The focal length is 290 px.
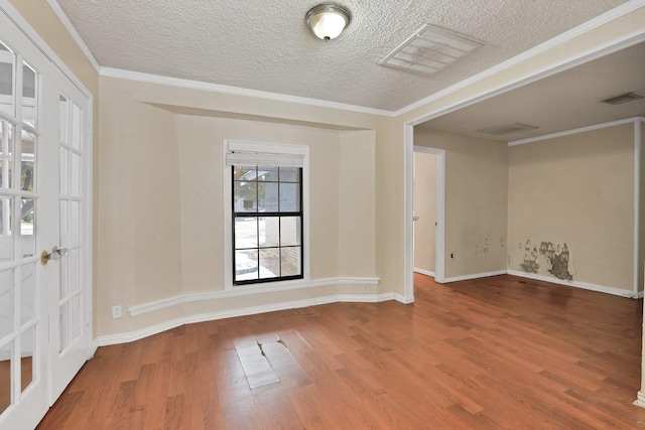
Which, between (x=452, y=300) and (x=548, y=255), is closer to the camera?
(x=452, y=300)

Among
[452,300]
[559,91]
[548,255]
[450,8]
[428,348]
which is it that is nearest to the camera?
[450,8]

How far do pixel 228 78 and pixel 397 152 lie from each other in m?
2.29

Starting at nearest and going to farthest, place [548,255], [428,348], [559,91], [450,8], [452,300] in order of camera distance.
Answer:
[450,8] < [428,348] < [559,91] < [452,300] < [548,255]

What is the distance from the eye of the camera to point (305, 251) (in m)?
3.80

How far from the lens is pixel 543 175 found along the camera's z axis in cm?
517

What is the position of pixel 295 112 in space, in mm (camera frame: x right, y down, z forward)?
(-312, -1200, 3443)

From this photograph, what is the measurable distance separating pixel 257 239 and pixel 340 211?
3.74 feet

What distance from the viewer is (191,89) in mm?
2988

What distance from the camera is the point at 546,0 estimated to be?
72.7 inches

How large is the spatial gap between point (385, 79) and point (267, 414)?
9.87 feet

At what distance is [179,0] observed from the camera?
1.84m

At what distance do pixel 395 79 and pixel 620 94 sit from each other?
258 cm

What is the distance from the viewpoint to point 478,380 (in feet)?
7.10

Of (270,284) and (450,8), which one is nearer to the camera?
(450,8)

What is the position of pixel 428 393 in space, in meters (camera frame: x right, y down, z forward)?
(0.73, 1.22, 2.02)

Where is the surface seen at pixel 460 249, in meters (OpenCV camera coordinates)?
(2.41, 0.60, 5.16)

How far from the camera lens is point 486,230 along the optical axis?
5.42 meters

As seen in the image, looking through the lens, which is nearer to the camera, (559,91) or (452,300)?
(559,91)

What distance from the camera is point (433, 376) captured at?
87.5 inches

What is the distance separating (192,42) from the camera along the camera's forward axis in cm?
231

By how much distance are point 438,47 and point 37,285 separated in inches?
126

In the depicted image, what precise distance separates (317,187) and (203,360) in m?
2.29
